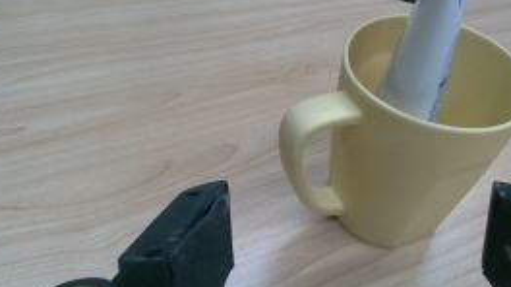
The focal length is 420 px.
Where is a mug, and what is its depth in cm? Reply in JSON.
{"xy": [409, 161], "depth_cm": 17.9}
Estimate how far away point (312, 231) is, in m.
0.24
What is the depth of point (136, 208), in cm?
23.6
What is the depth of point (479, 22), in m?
0.43
